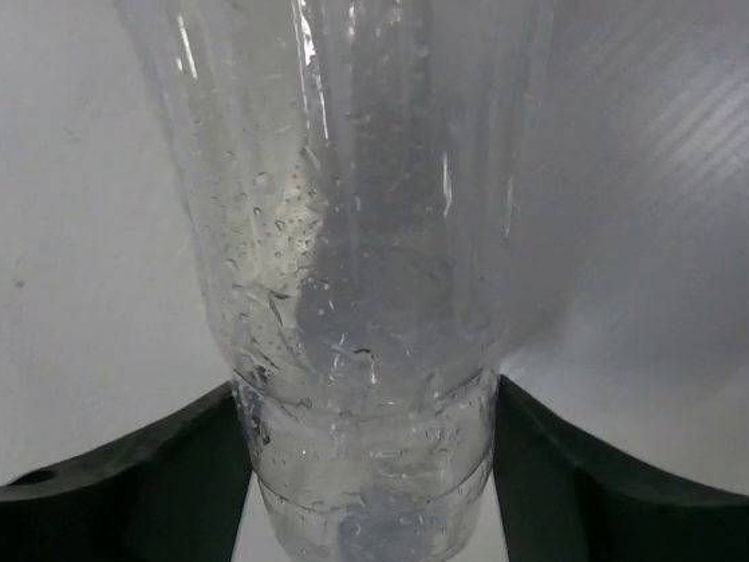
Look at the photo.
How distant is the bottle near x=347, y=134 from the gripper fingertips? -> 2.7 inches
